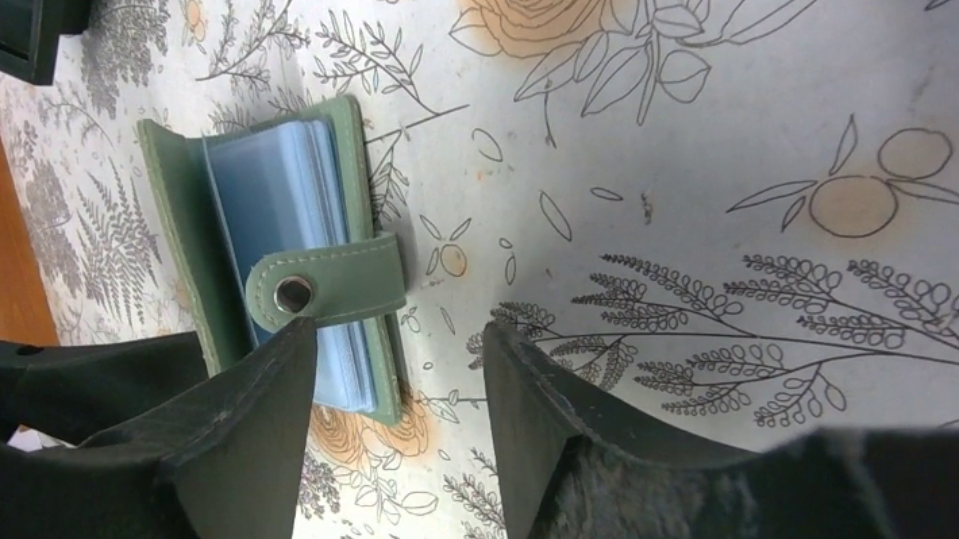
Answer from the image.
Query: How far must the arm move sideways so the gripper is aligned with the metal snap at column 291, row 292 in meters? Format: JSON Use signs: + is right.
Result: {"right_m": -0.029}
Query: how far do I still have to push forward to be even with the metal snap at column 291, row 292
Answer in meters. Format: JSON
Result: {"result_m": 0.013}
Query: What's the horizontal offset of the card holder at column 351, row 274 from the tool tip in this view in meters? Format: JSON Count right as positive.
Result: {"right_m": -0.013}
